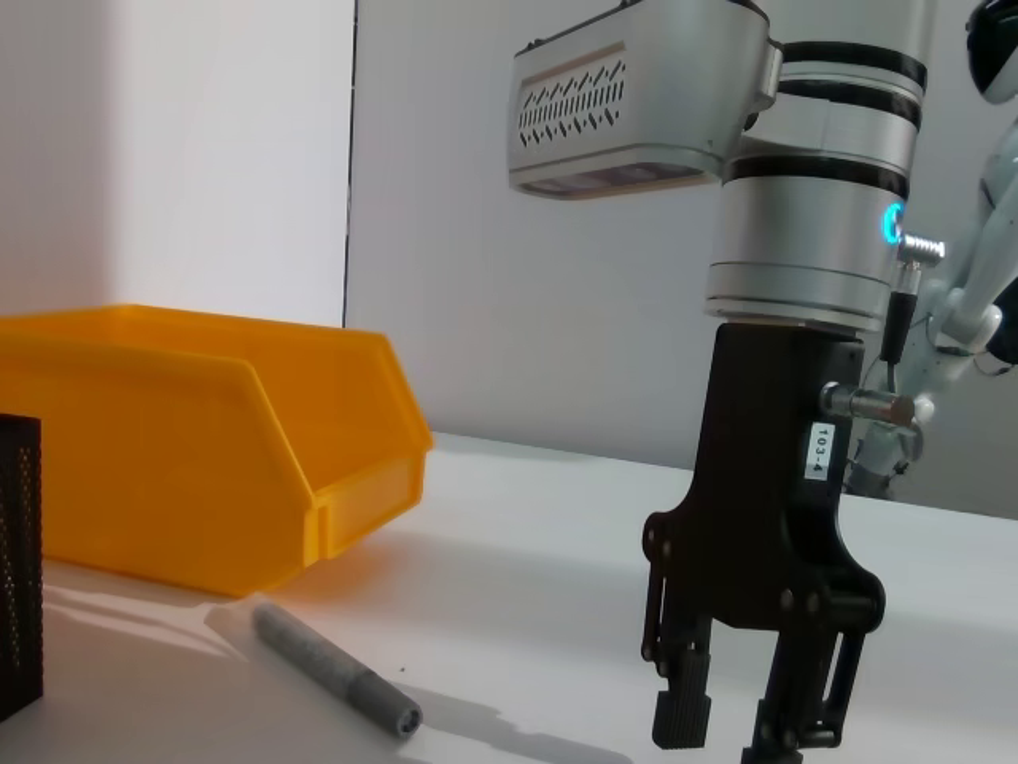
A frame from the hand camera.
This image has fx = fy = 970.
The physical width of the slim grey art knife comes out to 16 millimeters.
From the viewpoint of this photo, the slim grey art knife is 390 millimeters away.
